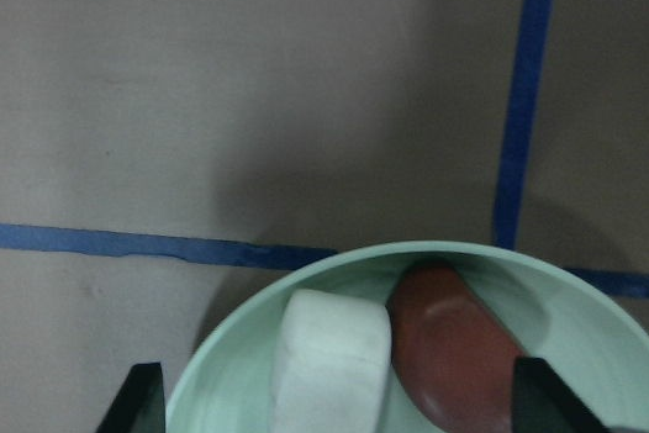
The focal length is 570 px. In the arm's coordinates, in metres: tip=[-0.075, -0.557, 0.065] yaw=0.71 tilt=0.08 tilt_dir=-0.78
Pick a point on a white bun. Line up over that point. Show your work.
White bun: pixel (330, 373)
Where the gripper would land: (328, 339)
Gap right in the image ≈ 0.000 m
Gap up in the image ≈ -0.011 m
Image right, in the arm's axes = (cos(yaw), sin(yaw)) = (cos(0.71), sin(0.71)) = (0.758, 0.652)
Image up, in the arm's axes = (-sin(yaw), cos(yaw)) = (-0.652, 0.758)
Move = gap right × image right + gap up × image up = 0.000 × (0.758, 0.652) + (-0.011) × (-0.652, 0.758) = (0.007, -0.008) m
New position = tip + move = (-0.075, -0.557) + (0.007, -0.008) = (-0.068, -0.565) m
Distance to move = √(0.007² + (-0.008)²) = 0.011 m
Lined up before moving (within 0.02 m)? 0.011 < 0.02, so yes
